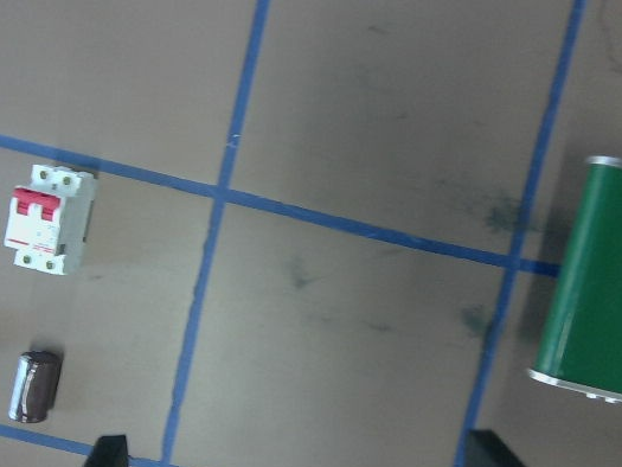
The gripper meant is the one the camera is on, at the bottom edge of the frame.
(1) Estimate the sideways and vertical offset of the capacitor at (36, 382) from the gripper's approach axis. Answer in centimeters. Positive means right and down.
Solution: [-18.6, 8.2]
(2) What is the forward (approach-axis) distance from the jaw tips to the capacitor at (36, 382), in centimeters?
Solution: 28.0
